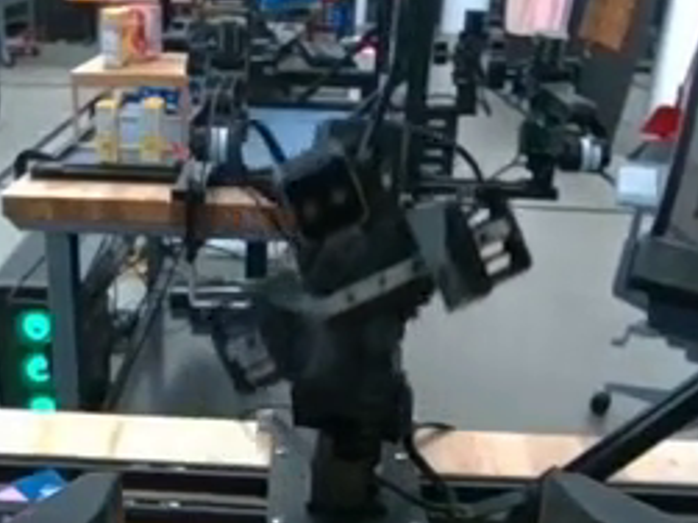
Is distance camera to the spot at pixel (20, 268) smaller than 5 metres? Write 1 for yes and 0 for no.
1

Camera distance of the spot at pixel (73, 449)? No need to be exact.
79 centimetres

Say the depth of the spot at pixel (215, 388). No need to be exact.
255 centimetres

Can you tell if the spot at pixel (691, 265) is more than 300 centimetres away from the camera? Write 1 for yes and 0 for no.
0

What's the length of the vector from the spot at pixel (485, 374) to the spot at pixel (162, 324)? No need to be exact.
105 centimetres

